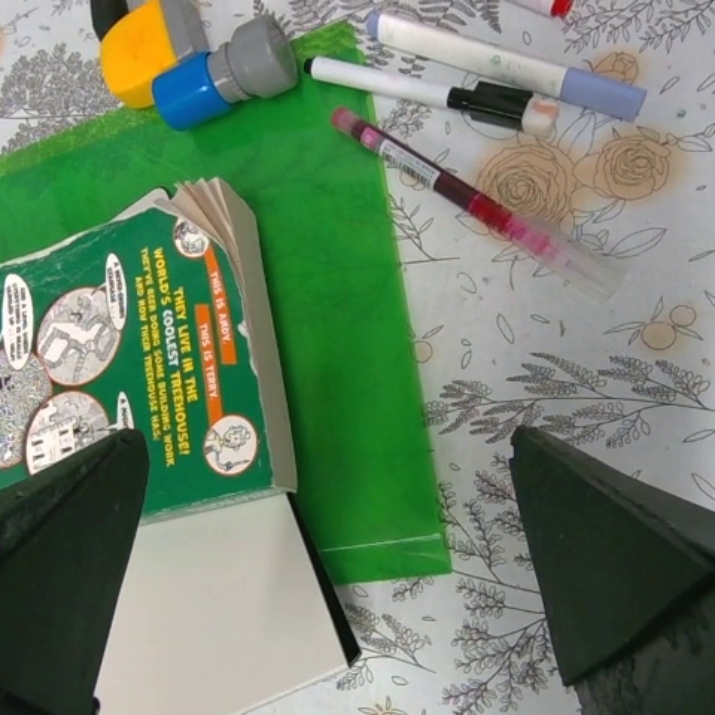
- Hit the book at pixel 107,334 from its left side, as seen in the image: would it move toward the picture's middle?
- yes
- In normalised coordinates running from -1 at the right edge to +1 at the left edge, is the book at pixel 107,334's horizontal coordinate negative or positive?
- positive
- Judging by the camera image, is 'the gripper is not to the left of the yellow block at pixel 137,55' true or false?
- true
